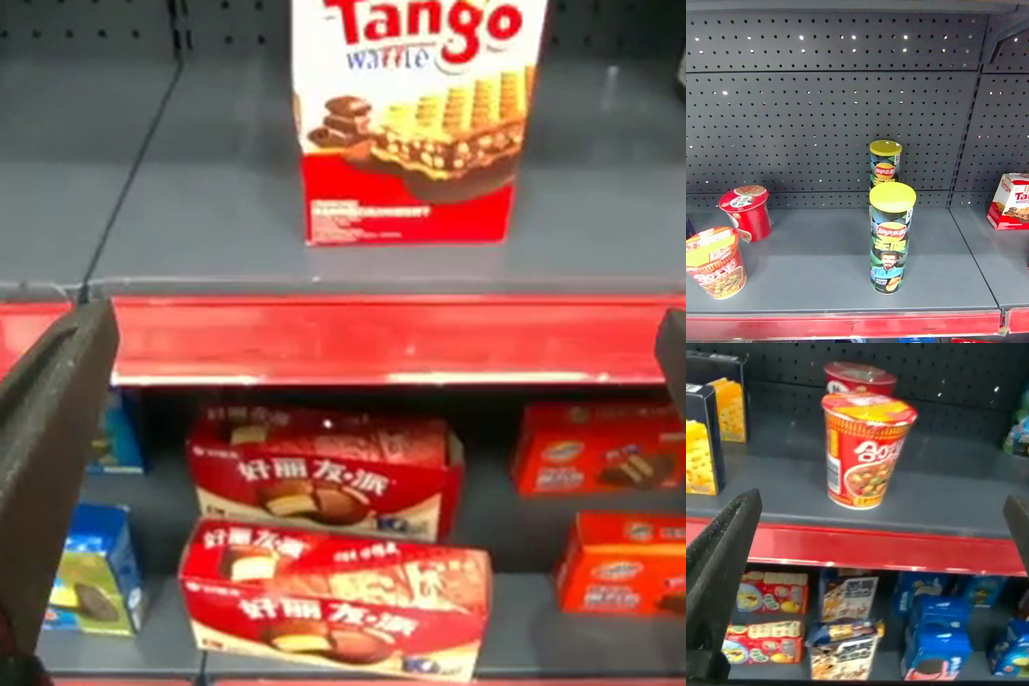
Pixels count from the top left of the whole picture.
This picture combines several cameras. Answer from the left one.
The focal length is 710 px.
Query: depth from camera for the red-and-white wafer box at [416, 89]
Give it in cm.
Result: 29.7
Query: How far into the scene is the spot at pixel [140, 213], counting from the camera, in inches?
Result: 14.4
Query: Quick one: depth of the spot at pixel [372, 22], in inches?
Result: 10.9
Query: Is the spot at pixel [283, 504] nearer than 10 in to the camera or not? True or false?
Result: False.
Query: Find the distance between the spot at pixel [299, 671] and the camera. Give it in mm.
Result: 584
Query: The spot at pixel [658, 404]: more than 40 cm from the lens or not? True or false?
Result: True.
